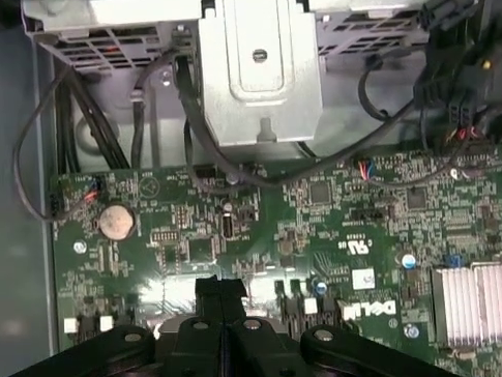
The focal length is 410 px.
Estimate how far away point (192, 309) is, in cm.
24.4
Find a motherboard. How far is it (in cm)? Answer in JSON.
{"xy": [416, 267], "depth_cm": 24.5}
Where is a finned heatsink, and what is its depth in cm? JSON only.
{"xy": [478, 298], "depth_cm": 23.7}
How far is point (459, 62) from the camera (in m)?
0.17
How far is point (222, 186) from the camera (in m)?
0.25
